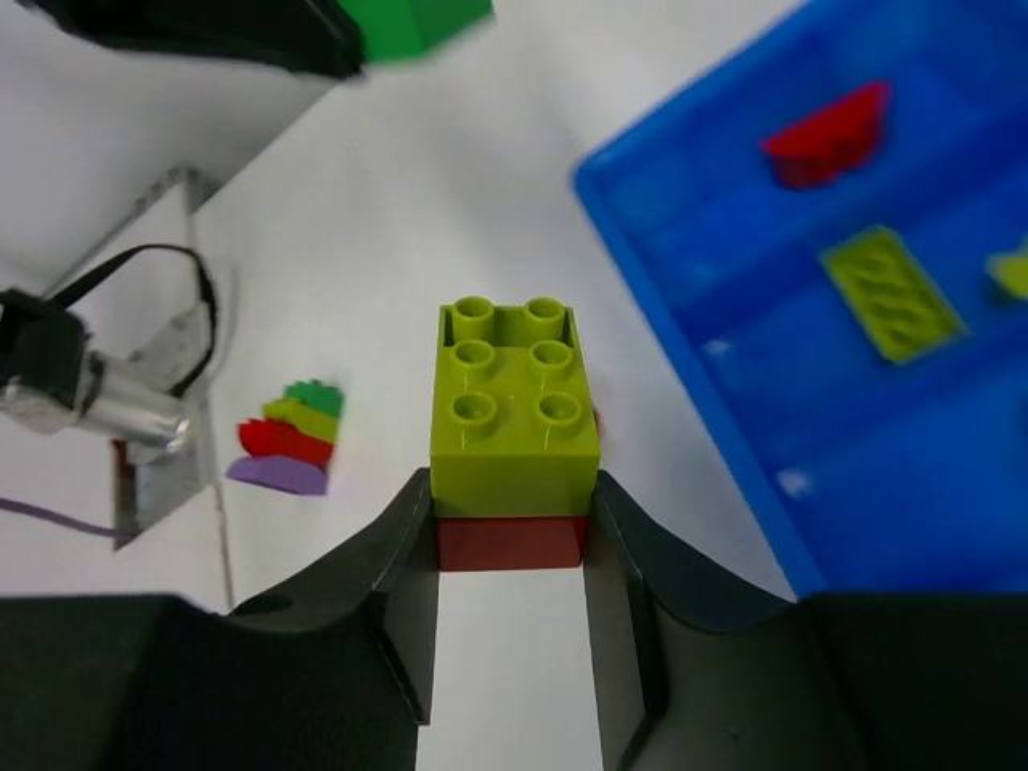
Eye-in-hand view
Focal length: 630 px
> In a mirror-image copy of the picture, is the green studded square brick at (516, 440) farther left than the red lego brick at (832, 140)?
no
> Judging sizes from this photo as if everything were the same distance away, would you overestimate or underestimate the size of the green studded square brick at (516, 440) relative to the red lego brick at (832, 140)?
overestimate
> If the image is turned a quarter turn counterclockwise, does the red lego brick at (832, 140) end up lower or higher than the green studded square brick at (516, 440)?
higher
